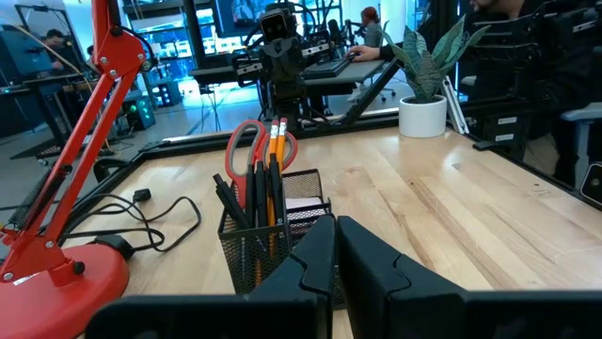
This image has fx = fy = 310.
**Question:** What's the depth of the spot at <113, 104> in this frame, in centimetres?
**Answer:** Around 33.4 centimetres.

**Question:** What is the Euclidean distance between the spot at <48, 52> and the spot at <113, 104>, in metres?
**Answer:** Somewhere around 4.510 metres.

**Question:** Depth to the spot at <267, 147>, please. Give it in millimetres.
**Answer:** 331 millimetres.

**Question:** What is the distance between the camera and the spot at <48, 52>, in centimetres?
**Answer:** Around 358.1 centimetres.

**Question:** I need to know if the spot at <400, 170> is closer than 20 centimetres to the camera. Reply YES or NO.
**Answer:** NO

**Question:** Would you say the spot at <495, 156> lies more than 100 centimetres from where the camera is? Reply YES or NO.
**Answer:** NO

